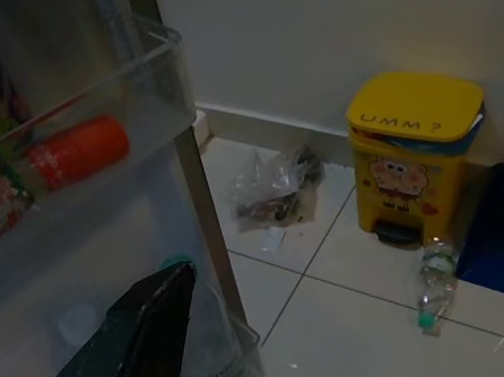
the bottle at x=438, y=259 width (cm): 6
